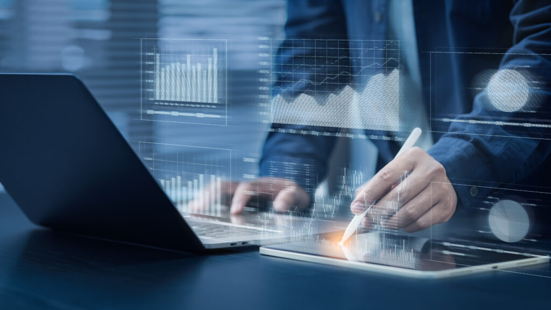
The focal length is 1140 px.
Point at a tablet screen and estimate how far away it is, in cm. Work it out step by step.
Pixel: (403, 251)
Opposite edges: (268, 247), (537, 256)
Size in the image = sqrt((537 - 268)^2 + (256 - 247)^2) = 269 px
Physical size: about 28.5 cm
Depth = focal length * physical size / size in the image = 1140 * 28.5 / 269 = 120.8 cm
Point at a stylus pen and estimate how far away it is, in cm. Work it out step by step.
Pixel: (363, 214)
Opposite edges: (341, 244), (419, 128)
Size in the image = sqrt((419 - 341)^2 + (244 - 128)^2) = 140 px
Physical size: about 15.2 cm
Depth = focal length * physical size / size in the image = 1140 * 15.2 / 140 = 123.8 cm
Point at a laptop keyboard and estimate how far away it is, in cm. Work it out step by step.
Pixel: (220, 230)
Opposite edges: (191, 227), (259, 232)
Size in the image = sqrt((259 - 191)^2 + (232 - 227)^2) = 68 px
Physical size: about 8.1 cm
Depth = focal length * physical size / size in the image = 1140 * 8.1 / 68 = 135.8 cm
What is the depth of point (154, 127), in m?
1.400
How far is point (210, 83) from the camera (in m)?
1.344
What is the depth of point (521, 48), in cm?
112.1
